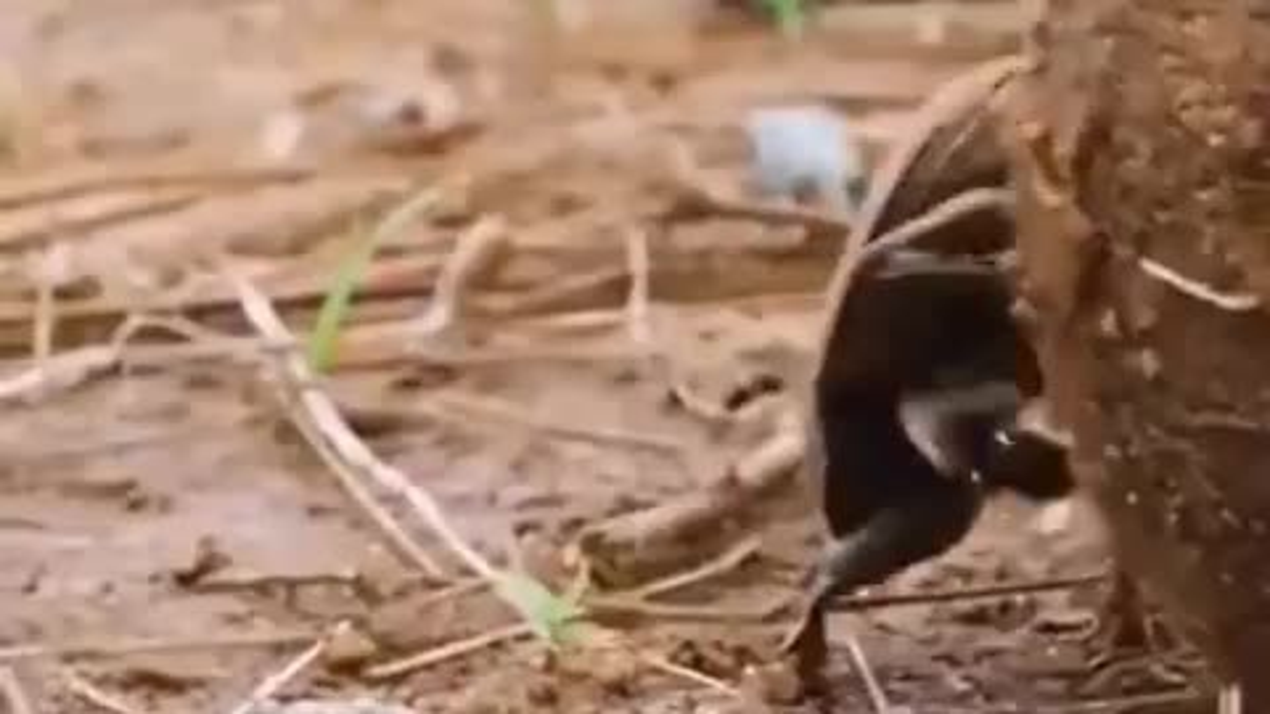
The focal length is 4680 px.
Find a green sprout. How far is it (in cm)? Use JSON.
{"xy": [355, 273], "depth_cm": 26.1}
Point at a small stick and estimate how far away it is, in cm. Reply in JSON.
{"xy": [961, 593], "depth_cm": 23.1}
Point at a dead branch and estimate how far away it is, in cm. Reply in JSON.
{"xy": [345, 437], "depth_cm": 25.1}
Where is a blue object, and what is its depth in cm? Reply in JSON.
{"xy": [805, 154], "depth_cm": 28.4}
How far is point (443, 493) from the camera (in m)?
0.247
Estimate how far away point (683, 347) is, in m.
0.263
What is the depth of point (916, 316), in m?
0.216
